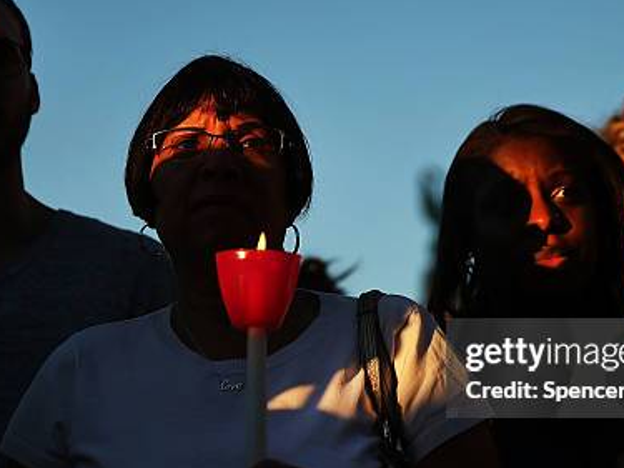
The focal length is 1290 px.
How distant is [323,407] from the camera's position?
2.62 meters

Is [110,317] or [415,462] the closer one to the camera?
[415,462]

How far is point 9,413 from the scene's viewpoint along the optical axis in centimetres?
364

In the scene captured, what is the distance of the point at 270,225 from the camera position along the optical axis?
2.95m

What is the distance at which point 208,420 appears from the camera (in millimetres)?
2667

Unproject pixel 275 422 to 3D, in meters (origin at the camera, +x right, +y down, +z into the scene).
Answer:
(-0.07, 0.38, 2.63)

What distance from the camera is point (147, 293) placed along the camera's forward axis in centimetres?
385

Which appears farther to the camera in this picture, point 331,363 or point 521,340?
point 521,340

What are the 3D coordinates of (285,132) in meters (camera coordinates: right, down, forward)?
(-0.06, -0.24, 3.04)

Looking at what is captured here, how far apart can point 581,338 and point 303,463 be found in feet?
4.31

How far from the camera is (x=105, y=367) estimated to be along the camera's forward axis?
2860mm

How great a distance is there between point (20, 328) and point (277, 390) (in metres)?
1.30

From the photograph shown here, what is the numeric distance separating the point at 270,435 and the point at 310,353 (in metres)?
0.21

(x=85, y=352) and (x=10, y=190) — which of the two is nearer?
(x=85, y=352)

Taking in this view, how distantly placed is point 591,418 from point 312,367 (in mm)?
1009

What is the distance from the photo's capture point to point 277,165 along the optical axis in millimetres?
2992

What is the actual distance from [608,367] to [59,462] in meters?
1.48

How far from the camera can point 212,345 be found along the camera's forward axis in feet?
9.44

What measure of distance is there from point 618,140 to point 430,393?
3.20m

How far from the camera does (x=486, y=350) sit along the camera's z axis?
3618 mm

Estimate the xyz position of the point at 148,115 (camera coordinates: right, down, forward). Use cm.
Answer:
(-39, -28, 310)
